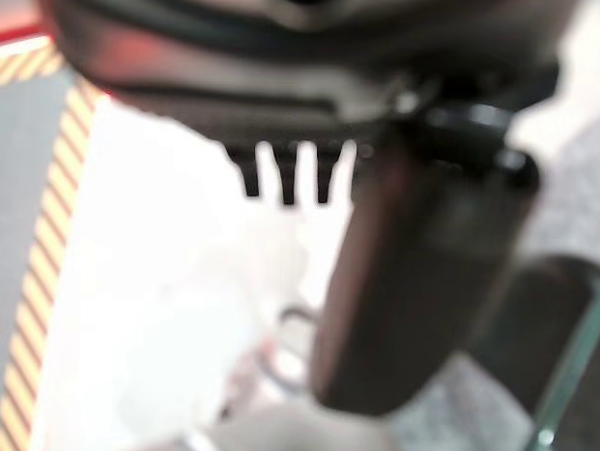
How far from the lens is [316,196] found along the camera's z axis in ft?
0.588

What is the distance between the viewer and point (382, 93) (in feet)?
0.164

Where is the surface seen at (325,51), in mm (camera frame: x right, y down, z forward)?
(4, -25, 43)

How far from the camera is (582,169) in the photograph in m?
0.468

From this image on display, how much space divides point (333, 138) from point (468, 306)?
4.9 cm

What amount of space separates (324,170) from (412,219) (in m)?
0.099

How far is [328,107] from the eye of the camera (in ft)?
0.176

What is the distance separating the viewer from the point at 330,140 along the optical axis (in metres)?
0.077

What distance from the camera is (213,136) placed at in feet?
0.277

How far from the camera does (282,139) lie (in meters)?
0.080

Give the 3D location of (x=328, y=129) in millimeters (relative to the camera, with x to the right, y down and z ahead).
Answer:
(6, -21, 65)

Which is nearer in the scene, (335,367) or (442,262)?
(442,262)

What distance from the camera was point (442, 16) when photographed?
0.123 ft

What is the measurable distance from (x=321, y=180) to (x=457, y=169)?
11.1cm

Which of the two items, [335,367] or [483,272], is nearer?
[483,272]

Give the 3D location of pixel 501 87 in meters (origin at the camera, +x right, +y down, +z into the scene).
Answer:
(0.033, -0.023, 0.048)

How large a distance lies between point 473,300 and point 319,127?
0.159ft

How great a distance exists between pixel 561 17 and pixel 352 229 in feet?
0.167

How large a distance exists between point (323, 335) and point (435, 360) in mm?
29

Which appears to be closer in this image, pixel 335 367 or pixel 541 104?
pixel 541 104

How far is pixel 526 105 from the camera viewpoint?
0.051m
